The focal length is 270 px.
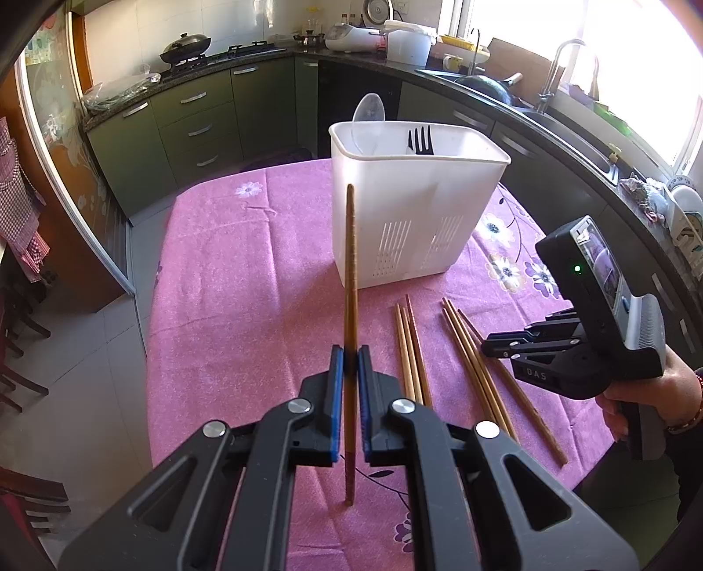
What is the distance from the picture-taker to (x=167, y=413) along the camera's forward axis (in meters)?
0.19

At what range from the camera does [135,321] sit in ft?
3.19

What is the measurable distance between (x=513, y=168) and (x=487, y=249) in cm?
52.4

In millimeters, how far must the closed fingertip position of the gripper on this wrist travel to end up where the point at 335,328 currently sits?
130

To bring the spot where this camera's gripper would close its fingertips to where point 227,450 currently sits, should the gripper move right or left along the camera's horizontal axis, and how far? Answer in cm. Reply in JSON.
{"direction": "left", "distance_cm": 3.4}

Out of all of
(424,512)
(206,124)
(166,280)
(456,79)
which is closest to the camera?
(424,512)

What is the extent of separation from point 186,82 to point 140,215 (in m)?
0.87

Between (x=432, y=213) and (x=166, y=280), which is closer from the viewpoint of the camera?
(x=432, y=213)

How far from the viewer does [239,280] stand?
0.934 ft

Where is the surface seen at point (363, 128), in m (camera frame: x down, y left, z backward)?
(-0.126, -0.012, -0.186)

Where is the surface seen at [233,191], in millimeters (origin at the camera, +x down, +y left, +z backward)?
(-151, 180, -376)

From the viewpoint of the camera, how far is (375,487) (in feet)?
0.58

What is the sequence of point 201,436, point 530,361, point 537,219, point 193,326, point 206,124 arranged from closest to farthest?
1. point 201,436
2. point 530,361
3. point 193,326
4. point 537,219
5. point 206,124

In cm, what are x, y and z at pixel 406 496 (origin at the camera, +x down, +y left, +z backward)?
(17.4, -4.9, -17.3)

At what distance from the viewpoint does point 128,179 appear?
1.09 metres

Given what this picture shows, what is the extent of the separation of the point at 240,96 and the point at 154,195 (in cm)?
80.0

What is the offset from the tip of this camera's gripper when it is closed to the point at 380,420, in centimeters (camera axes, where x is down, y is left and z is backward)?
(0.6, -1.0, 5.4)

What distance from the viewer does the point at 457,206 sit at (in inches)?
8.18

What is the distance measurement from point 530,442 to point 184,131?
1.80 meters

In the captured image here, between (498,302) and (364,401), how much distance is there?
265mm

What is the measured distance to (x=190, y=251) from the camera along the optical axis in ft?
1.00

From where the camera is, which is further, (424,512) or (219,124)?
(219,124)

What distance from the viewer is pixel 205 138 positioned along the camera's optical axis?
1.26 meters

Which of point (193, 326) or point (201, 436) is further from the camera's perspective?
point (193, 326)

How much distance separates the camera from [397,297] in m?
0.28

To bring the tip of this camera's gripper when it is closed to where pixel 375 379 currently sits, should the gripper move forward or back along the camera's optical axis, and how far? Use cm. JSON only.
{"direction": "back", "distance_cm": 3.4}

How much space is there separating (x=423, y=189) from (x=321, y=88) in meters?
1.41
